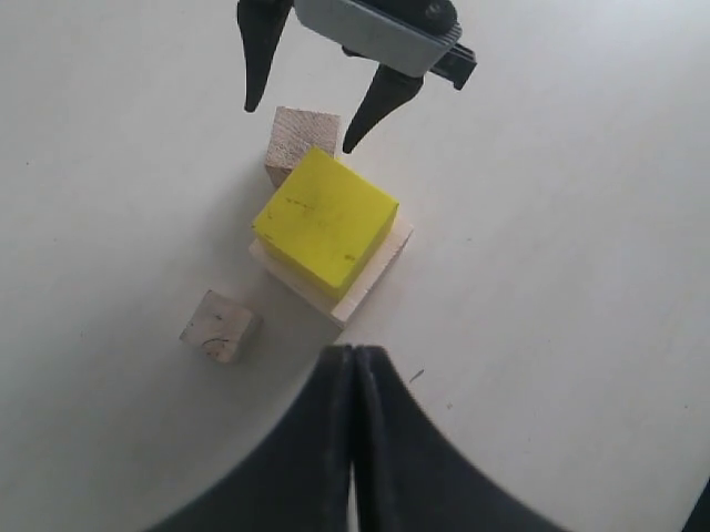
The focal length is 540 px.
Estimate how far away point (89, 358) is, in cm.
41.5
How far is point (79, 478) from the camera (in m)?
0.396
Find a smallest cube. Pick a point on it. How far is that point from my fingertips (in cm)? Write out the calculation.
Where the fingertips would meet: at (360, 386), depth ≈ 12.0 cm
Smallest cube: at (223, 326), depth ≈ 38.4 cm
Forward = object depth - fingertip depth = 38.4 - 12.0 = 26.4 cm
Right of the fingertips ≈ -9.2 cm
Down from the fingertips ≈ 2.8 cm
Straight-line distance = √(forward² + right² + down²) = √(26.4² + (-9.2)² + 2.8²) = 28.1 cm
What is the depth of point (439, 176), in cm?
45.2
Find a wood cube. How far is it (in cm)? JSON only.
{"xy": [300, 130], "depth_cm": 40.5}
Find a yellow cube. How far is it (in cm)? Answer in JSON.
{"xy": [326, 221], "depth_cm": 29.6}
